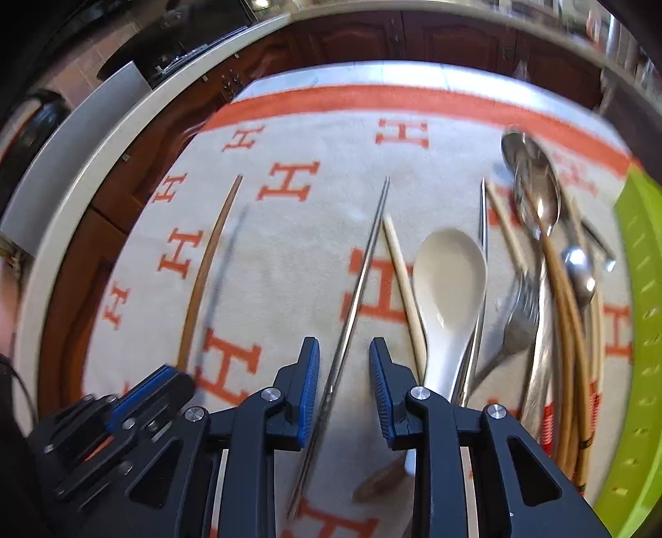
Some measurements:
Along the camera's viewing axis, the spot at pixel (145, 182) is 12.4 inches out.
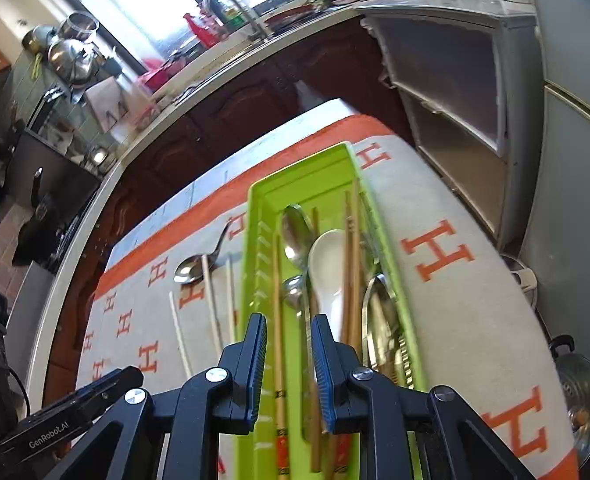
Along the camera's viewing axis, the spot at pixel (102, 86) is 34.6 inches out.
